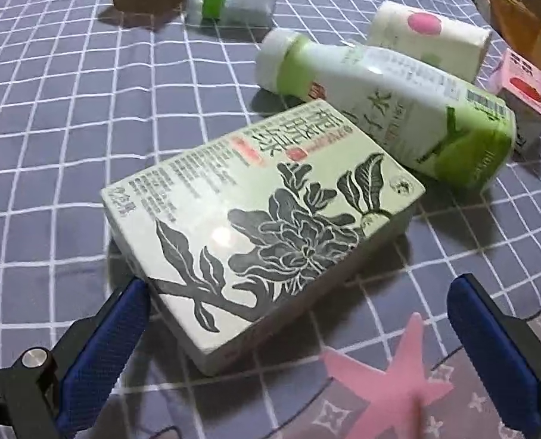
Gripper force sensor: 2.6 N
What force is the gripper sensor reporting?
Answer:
The gripper sensor is reporting a force of 2.6 N.
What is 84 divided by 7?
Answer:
84 divided by 7 is 12.
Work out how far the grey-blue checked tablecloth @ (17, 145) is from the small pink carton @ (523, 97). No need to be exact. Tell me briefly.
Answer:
331 mm or so.
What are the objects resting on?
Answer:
A checked tablecloth
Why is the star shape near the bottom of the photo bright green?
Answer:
It isn't green; it's pink.
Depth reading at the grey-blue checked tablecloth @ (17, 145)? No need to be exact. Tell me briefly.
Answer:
The camera is 163 mm from the grey-blue checked tablecloth @ (17, 145).
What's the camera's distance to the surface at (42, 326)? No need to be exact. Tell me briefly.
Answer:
That's 119 mm.
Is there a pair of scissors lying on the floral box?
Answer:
No, there isn't.
